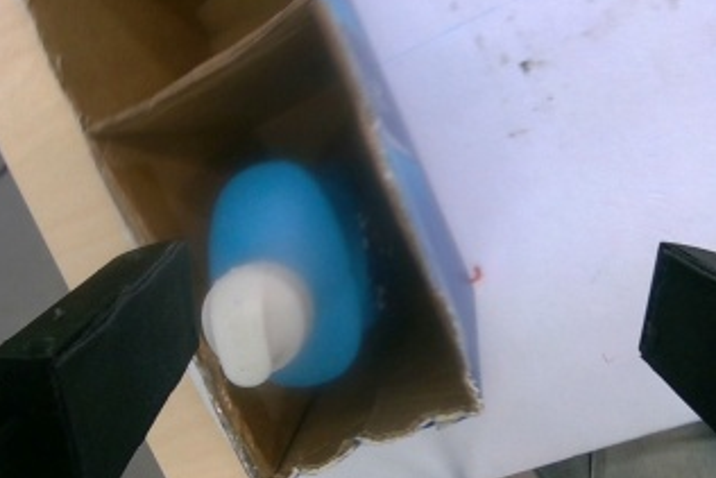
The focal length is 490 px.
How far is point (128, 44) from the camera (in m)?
0.23
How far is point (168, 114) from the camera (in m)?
0.18
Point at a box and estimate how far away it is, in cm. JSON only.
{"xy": [211, 66], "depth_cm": 15.7}
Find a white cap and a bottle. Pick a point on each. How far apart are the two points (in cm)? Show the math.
White cap: pixel (259, 304), depth: about 13.8 cm
Bottle: pixel (288, 309), depth: about 14.3 cm
Gap in the image plane: about 0.8 cm
Depth gap = 14.3 - 13.8 = 0.5 cm
Total distance = sqrt(gap in the image plane^2 + depth gap^2) = sqrt(0.8^2 + 0.5^2) = 0.9 cm
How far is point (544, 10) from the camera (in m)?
0.30
